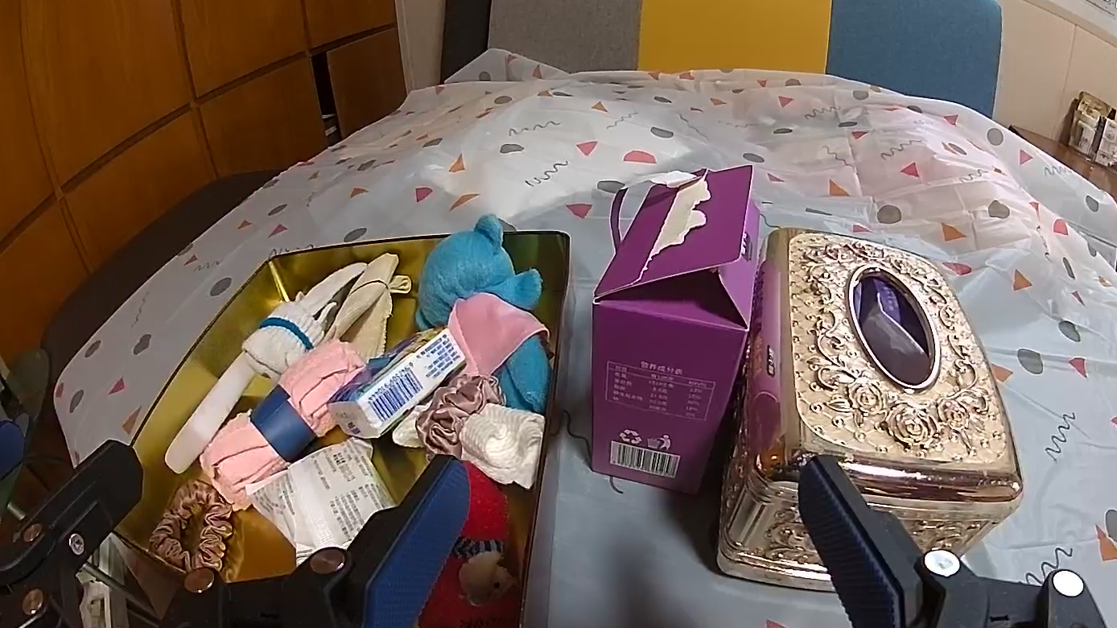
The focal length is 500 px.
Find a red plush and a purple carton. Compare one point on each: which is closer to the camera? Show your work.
Red plush: at (471, 607), depth: about 16.1 cm
Purple carton: at (673, 313), depth: about 18.2 cm
Depths: 16.1 < 18.2
Closer: red plush
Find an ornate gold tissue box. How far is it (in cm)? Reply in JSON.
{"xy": [865, 361], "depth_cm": 18.5}
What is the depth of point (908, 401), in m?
0.168
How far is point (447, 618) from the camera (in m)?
0.155
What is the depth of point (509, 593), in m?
0.172
